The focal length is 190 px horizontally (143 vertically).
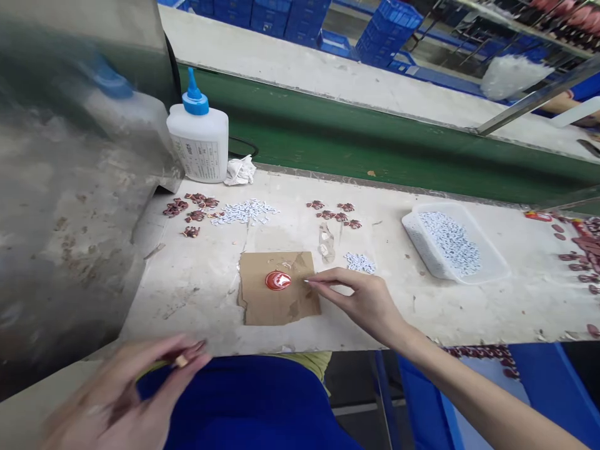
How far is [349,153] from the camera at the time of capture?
1.790ft

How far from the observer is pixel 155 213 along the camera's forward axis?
28.5 cm

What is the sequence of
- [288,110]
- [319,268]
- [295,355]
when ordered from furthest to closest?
[288,110], [295,355], [319,268]

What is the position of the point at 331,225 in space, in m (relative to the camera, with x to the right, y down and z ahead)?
(0.060, 0.001, 0.404)

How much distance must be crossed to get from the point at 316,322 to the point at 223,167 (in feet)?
1.189

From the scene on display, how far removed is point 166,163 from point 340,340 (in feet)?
1.420

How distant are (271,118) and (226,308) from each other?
571mm

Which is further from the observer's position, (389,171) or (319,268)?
(389,171)

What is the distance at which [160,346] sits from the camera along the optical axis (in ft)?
0.408

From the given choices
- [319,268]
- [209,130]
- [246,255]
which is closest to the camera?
[209,130]

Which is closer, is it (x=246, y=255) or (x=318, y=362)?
(x=246, y=255)

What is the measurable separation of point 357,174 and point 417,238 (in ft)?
0.770

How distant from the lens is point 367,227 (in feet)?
1.428

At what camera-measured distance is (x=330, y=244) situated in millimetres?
385

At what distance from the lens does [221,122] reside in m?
0.234

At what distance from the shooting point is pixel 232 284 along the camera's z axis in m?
0.288

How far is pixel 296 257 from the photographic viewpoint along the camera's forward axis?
34.6cm

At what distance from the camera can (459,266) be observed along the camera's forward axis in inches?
17.76

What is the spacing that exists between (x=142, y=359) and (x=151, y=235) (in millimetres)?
224

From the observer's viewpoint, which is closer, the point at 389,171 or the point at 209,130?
the point at 209,130

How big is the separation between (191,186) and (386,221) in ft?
1.361

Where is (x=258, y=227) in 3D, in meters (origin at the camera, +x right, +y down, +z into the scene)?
(-0.076, 0.007, 0.344)

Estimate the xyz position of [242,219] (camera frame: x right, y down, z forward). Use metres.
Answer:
(-0.104, -0.012, 0.338)
